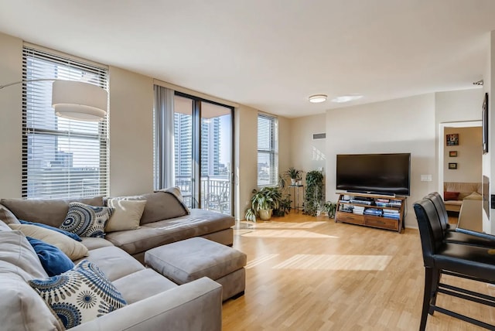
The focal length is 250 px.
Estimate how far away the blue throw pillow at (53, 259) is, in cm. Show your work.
Endpoints: (29, 237), (51, 276)
Physical size ≈ 25.1 cm
Size in pixels = √((51 - 29)² + (276 - 237)²) = 45 px
Distance = focal length × physical size / size in pixels = 250 × 25.1 / 45 = 139.4 cm
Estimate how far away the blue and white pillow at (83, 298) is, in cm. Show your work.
Endpoints: (29, 281), (125, 304)
Physical size ≈ 39.9 cm
Size in pixels = √((125 - 29)² + (304 - 281)²) = 99 px
Distance = focal length × physical size / size in pixels = 250 × 39.9 / 99 = 100.8 cm
